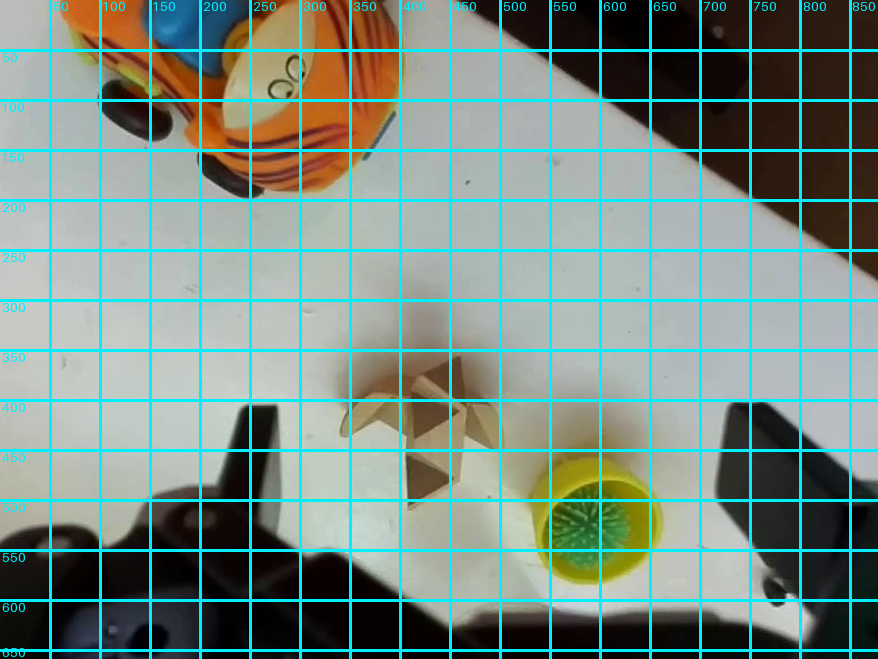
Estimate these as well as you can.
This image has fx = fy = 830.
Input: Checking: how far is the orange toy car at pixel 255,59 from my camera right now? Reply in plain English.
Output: That's 25.9 cm.
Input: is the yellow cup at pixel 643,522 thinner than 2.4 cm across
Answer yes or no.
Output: no
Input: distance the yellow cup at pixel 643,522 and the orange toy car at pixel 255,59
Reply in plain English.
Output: It comes to 25.6 cm.
